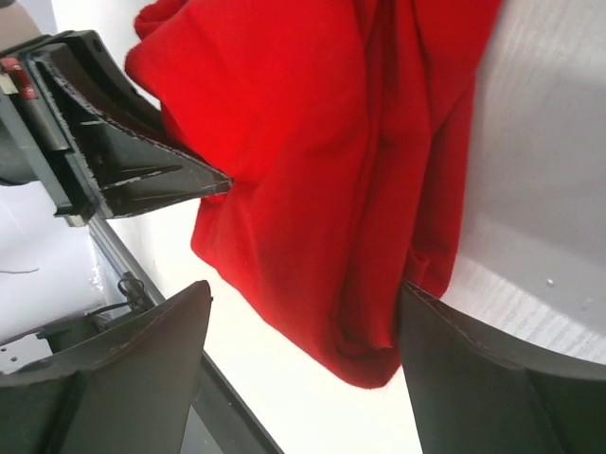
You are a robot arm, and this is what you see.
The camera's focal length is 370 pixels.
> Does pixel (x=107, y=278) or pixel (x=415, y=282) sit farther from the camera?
pixel (x=107, y=278)
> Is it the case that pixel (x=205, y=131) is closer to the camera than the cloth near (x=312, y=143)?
no
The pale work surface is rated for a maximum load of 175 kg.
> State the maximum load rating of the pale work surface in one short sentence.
The pale work surface is rated for a maximum load of 175 kg.
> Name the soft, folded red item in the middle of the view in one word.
Cloth
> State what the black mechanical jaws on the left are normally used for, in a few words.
Gripping and holding objects
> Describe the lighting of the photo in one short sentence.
The scene is brightly lit, with soft shadows on the pale surface.
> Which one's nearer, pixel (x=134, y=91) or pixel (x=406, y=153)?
pixel (x=406, y=153)
